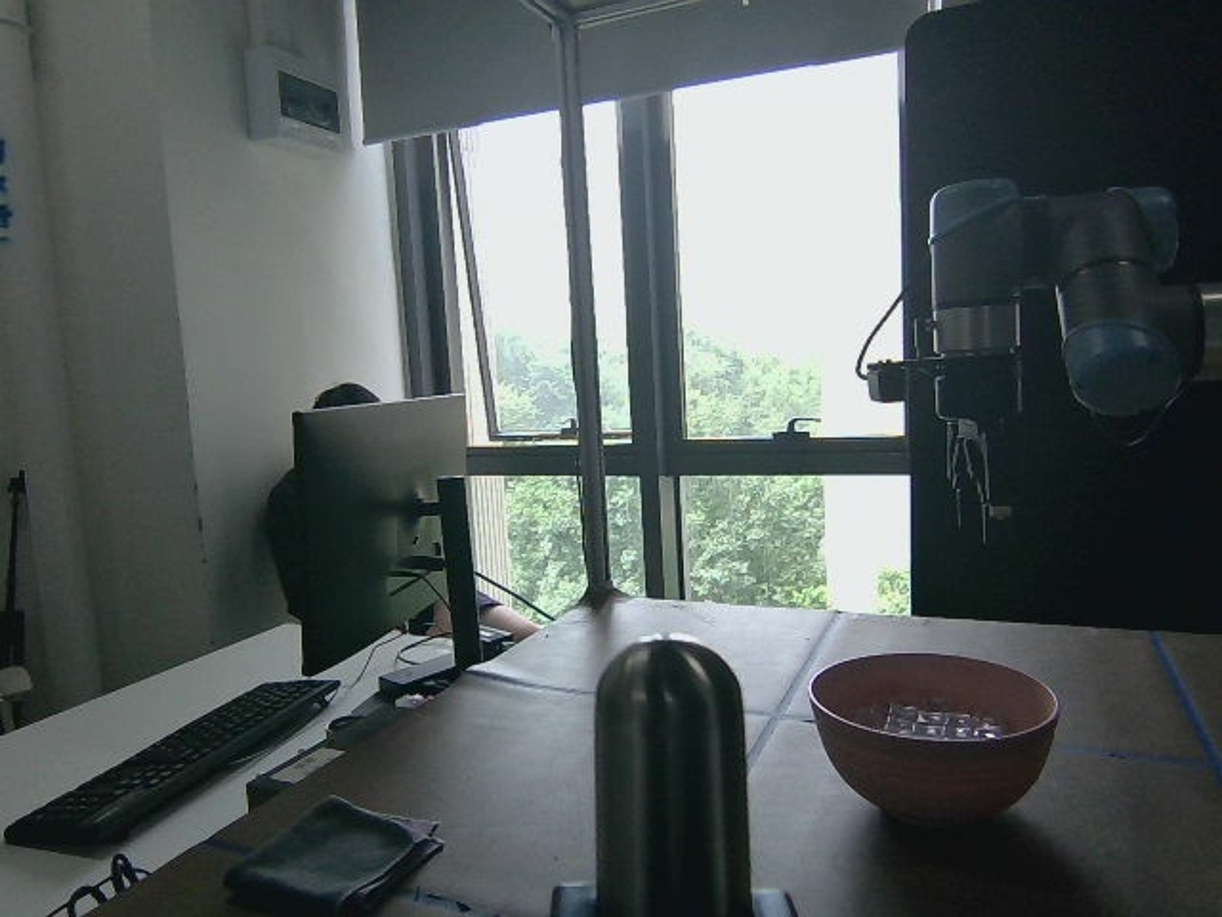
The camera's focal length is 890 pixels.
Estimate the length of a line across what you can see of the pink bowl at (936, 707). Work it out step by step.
True span ~ 17.1 cm
Edges: (821, 739), (1051, 739)
Apparent span = 1051 - 821 = 230 px
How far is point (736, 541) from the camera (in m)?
2.940
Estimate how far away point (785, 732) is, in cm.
91.8
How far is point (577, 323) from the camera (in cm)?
146.7
